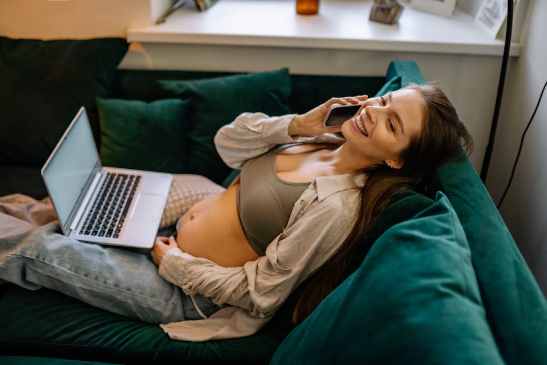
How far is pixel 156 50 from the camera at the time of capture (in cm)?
195

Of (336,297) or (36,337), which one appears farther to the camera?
(36,337)

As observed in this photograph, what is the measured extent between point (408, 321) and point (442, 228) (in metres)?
0.22

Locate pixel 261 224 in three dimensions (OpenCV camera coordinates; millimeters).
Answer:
(-34, 118, 1234)

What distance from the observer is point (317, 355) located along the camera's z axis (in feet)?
2.62

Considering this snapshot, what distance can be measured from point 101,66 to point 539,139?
1694mm

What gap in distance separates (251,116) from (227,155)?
16 cm

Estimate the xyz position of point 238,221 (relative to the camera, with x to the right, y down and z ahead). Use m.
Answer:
(-0.11, 0.12, 1.33)

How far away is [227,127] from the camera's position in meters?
1.50

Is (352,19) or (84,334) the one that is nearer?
(84,334)

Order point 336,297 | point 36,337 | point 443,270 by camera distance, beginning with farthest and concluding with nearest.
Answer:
point 36,337 > point 336,297 > point 443,270

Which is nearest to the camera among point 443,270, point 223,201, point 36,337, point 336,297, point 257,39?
point 443,270

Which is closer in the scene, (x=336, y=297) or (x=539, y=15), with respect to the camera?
(x=336, y=297)

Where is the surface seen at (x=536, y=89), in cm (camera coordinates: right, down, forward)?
(94, -33, 157)

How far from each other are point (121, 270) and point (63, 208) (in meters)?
0.26

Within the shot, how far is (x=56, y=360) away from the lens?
107cm

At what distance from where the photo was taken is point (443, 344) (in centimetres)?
61

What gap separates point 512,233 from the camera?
62.5 inches

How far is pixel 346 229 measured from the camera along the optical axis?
43.8 inches

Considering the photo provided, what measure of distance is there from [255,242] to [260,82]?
29.6 inches

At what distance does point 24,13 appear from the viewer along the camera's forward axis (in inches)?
75.6

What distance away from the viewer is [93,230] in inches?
53.6

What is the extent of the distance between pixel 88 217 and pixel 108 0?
3.27 ft
